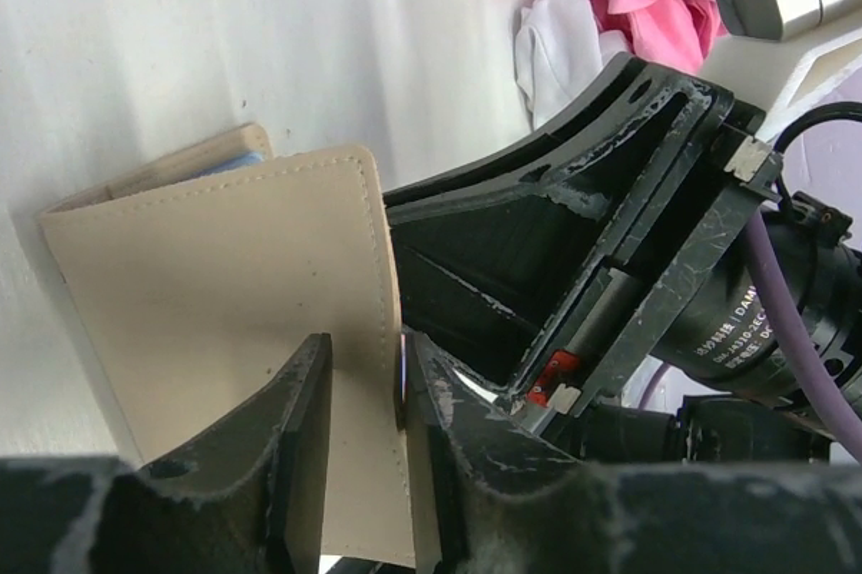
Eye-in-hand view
Measured from the fingertips, the card holder located at (228, 262) is 3.8cm away.
